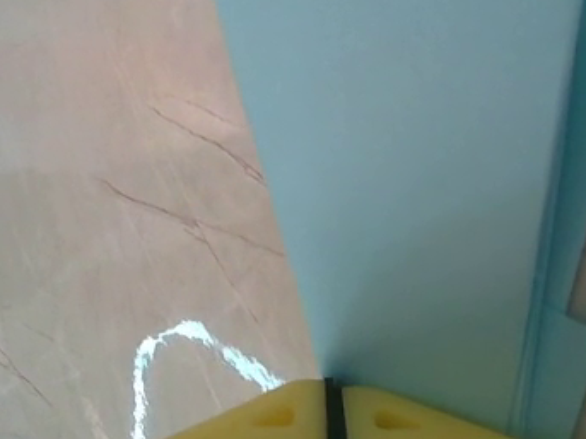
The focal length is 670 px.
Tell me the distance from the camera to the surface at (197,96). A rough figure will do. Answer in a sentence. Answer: From where the picture was taken, the surface at (197,96) is about 10 cm away.
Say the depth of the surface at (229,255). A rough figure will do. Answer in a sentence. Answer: The surface at (229,255) sits 11 cm from the camera.
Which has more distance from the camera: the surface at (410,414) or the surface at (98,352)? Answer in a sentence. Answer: Comparing the surface at (98,352) with the surface at (410,414), the object at greater depth is the surface at (98,352).
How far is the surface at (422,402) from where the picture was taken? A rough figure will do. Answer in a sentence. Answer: The surface at (422,402) lies at roughly 8 cm from the camera.
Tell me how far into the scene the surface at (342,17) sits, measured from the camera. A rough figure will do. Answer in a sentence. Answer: Measured from the camera, the surface at (342,17) is 8 cm away.
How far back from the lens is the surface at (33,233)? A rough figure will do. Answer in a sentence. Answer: From the viewpoint of this photo, the surface at (33,233) is 15 cm away.
